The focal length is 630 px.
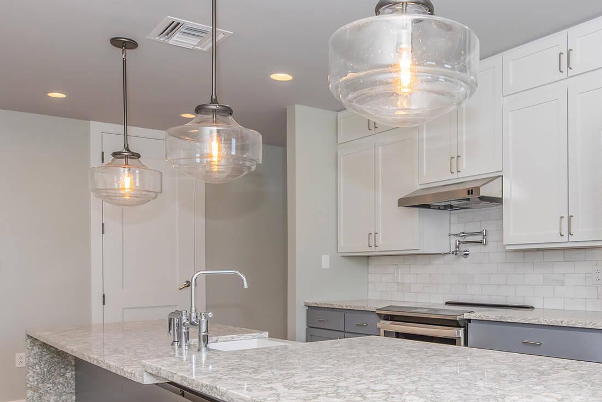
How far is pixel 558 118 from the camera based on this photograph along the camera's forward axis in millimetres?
3230

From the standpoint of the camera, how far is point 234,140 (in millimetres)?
2912

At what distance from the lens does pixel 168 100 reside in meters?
4.93

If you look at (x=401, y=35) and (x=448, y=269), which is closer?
(x=401, y=35)

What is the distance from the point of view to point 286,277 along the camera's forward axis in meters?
5.40

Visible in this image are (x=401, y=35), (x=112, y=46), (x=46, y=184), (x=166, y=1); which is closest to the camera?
(x=401, y=35)

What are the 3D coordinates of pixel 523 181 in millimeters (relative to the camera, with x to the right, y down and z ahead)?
(1261, -112, 3427)

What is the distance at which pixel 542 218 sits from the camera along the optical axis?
10.8 ft

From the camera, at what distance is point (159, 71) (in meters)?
4.22

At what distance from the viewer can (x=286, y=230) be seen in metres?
5.95

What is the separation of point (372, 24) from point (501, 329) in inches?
84.4

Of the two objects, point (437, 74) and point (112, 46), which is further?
point (112, 46)

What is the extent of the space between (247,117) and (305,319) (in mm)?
1784

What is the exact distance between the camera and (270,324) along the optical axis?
634 centimetres

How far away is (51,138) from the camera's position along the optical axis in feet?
18.1

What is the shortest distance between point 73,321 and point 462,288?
3231 millimetres

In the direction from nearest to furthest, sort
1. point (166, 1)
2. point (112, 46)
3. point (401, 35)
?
point (401, 35), point (166, 1), point (112, 46)

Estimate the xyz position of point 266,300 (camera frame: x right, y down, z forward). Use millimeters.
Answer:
(-310, 998, 6295)

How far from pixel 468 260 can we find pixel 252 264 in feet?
8.62

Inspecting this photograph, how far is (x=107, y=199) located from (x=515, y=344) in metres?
2.39

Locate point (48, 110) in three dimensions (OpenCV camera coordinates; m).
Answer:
(-1.91, -0.67, 5.33)

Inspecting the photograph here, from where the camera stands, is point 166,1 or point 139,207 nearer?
point 166,1

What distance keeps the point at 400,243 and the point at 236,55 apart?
1645 millimetres
